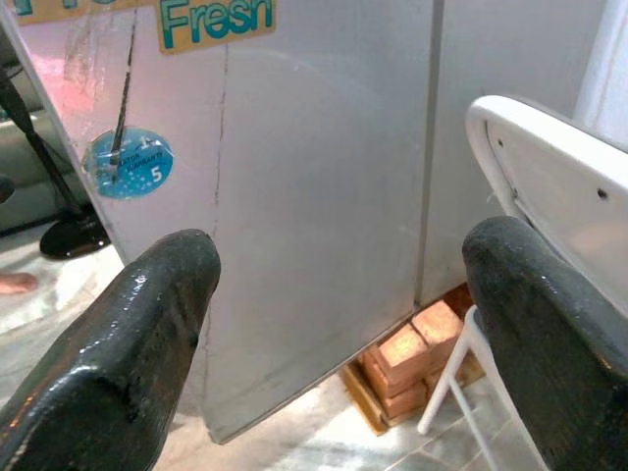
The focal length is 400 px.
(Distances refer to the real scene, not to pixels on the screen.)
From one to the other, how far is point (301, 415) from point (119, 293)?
94.2 cm

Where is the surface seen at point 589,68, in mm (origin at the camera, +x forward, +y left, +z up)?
(719, -504, 296)

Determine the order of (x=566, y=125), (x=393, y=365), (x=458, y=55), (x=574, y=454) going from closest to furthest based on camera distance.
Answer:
1. (x=574, y=454)
2. (x=566, y=125)
3. (x=458, y=55)
4. (x=393, y=365)

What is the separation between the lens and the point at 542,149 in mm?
282

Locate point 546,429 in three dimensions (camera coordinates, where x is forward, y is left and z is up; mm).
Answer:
(70, -41, -35)

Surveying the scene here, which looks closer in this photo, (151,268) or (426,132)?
(151,268)

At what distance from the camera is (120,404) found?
59mm

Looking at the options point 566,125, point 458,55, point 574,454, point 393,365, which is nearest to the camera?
point 574,454

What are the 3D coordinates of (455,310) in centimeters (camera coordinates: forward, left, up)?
(86.3, -31.2, -17.4)

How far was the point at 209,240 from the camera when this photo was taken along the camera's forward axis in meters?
0.10

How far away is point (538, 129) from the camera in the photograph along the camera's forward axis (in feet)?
0.92

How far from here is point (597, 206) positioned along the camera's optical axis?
0.830ft

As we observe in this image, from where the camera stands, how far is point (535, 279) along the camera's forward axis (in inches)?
2.82

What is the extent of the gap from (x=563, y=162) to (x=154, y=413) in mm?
284

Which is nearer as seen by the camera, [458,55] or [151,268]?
[151,268]

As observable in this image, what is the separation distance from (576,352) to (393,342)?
0.79 m

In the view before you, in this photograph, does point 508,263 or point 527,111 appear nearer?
point 508,263

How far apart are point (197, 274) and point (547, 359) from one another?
6.9 centimetres

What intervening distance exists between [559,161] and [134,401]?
291 millimetres

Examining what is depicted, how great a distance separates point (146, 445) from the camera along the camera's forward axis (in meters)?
0.07

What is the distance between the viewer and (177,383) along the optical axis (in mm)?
75

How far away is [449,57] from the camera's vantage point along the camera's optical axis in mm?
545

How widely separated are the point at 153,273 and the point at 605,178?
0.25m
